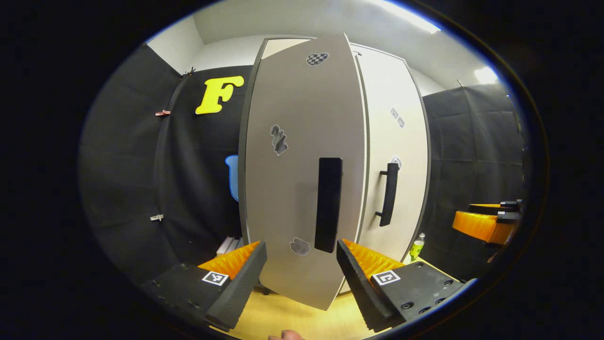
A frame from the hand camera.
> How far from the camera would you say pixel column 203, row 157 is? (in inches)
Depth: 29.1 in.
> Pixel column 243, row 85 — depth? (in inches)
About 30.0 in.
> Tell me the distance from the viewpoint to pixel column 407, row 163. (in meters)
It's 0.248 m away.
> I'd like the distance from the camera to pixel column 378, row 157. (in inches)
Its depth is about 8.0 in.
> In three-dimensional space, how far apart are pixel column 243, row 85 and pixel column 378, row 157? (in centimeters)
Straight line: 95.0 cm.
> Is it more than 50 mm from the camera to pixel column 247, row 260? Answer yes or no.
Yes.
